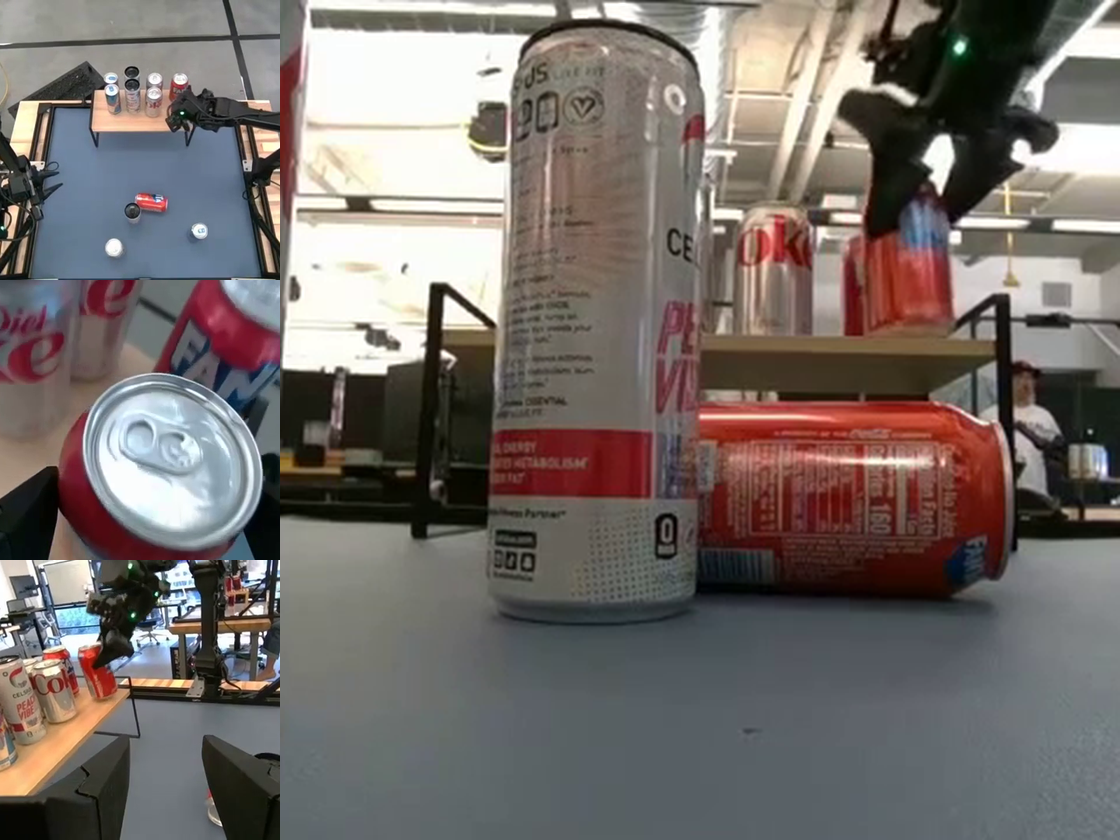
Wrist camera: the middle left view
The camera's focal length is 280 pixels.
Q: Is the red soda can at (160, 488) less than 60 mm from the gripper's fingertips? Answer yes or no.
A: Yes
